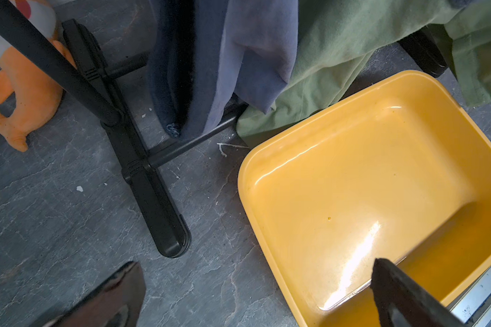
**Is the orange plush toy left or right of the robot hand?**
I'm going with left.

**Is the yellow tray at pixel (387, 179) left or right of the robot hand?**
I'm going with right.

**Would the yellow tray remain out ahead of the end effector after it moves 20 cm forward?**
yep

**By how much should the gripper move forward to bring its tips level with the orange plush toy? Answer in centimetres. Roughly is fine.**
I'd say 26 cm.

